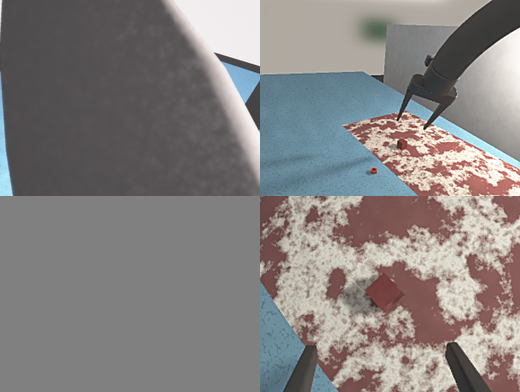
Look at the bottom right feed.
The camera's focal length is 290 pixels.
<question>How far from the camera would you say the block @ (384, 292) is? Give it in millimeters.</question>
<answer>251 millimeters.</answer>
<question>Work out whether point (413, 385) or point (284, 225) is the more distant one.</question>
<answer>Point (284, 225).</answer>
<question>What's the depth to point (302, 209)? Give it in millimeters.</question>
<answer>300 millimeters.</answer>
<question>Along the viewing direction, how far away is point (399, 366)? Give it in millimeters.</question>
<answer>266 millimeters.</answer>
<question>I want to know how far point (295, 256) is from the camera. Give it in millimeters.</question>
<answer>296 millimeters.</answer>
